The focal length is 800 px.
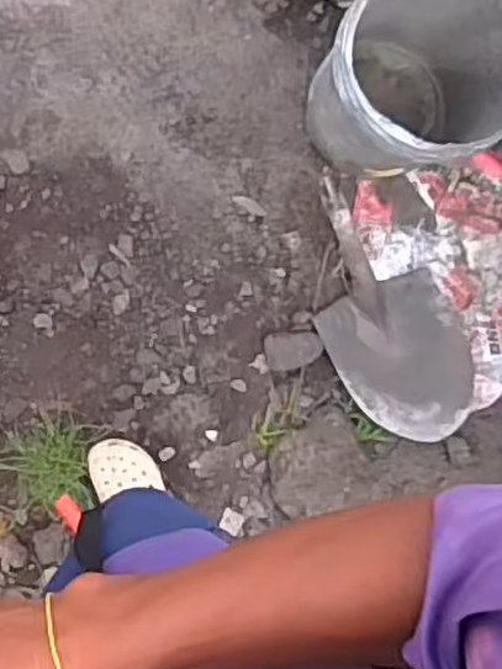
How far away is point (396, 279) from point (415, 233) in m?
0.102

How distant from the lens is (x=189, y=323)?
141.9cm

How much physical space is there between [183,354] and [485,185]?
0.625 metres

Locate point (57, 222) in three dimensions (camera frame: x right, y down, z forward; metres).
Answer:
(-0.344, -0.198, 1.379)

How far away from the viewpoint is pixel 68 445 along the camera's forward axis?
4.459ft

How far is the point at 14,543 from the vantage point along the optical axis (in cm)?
133.1

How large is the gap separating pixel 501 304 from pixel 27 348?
2.781ft

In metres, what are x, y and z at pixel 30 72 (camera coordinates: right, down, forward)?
(-0.400, -0.475, 1.396)

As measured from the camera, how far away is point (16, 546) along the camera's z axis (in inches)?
52.37

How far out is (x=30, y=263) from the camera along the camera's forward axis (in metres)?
1.363

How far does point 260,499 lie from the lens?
4.627ft

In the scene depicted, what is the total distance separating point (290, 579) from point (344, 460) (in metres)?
1.033

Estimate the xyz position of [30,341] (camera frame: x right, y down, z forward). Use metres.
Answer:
(-0.386, 0.013, 1.358)

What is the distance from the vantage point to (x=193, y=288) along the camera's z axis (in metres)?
1.425

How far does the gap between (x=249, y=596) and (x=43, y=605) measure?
0.308 feet

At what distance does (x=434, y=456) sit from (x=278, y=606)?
3.866 feet

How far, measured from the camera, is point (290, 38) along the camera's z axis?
1.482 m

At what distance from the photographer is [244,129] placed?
1.463 meters
